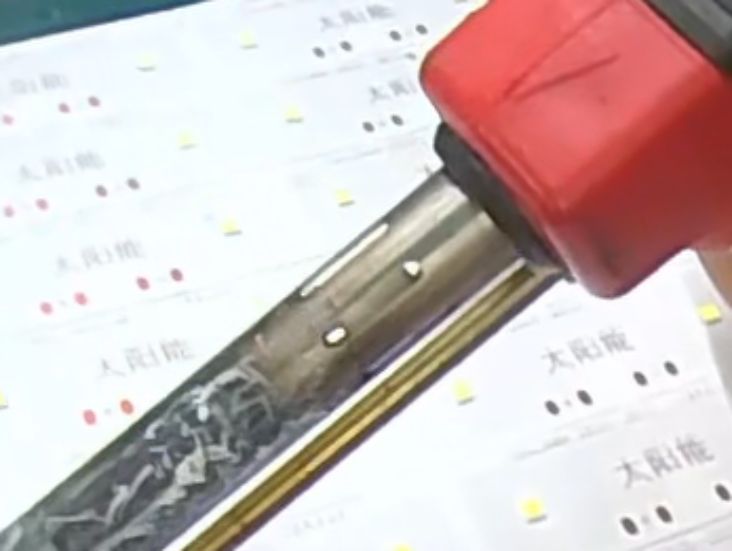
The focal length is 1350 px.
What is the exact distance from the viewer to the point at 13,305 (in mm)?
220

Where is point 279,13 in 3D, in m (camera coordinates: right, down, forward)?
(-0.018, -0.054, 0.278)

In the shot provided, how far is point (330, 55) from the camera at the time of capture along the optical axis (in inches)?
10.67

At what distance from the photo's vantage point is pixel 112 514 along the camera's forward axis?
14.4 centimetres

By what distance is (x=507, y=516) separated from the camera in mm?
206

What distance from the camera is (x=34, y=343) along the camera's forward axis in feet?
0.706

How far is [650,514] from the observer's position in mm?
209

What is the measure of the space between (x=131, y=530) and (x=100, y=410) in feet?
0.217

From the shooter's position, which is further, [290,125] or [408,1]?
[408,1]

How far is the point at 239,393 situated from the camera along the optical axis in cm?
14.3

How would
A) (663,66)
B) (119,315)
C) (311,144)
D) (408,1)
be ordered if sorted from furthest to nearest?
1. (408,1)
2. (311,144)
3. (119,315)
4. (663,66)

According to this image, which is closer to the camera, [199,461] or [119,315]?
[199,461]

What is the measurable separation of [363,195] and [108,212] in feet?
0.153

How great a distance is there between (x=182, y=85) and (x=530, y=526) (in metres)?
0.109

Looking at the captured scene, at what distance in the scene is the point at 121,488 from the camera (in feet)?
0.473

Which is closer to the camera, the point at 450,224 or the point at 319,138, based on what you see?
the point at 450,224

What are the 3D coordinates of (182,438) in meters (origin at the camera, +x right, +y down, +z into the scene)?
(-0.020, 0.017, 0.144)

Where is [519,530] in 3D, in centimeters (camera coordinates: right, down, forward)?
(2.3, 3.8, 20.5)

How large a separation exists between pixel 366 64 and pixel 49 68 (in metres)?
0.062

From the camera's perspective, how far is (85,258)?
0.228 meters

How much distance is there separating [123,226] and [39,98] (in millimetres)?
36

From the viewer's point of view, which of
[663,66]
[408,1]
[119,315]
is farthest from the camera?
[408,1]
